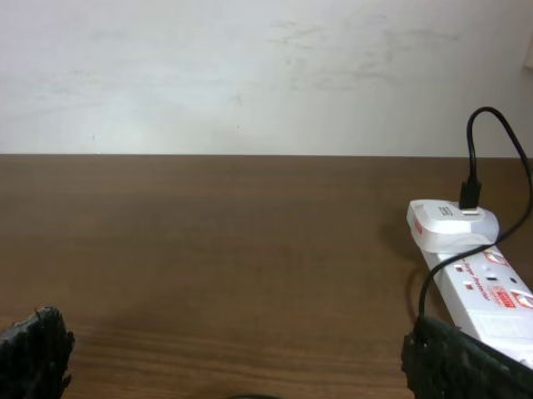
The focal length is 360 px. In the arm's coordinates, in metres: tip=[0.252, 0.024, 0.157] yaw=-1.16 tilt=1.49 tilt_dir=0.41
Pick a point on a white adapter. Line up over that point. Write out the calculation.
White adapter: at (496, 311)
Going straight down, the gripper lands: below the picture
Offset right in the picture ≈ 0.188 m
Offset up in the picture ≈ 0.132 m
Picture right, in the arm's axes = (cos(yaw), sin(yaw)) = (cos(-1.16), sin(-1.16)) = (0.399, -0.917)
Picture up, in the arm's axes = (-sin(yaw), cos(yaw)) = (0.917, 0.399)
Move = offset right × picture right + offset up × picture up = 0.188 × (0.399, -0.917) + 0.132 × (0.917, 0.399) = (0.196, -0.120) m
Goal = tip + move = (0.252, 0.024) + (0.196, -0.120) = (0.448, -0.096) m
Distance to move = √(0.196² + (-0.120)²) = 0.230 m
Lined up already (within 0.02 m)? 0.230 ≥ 0.02, so no
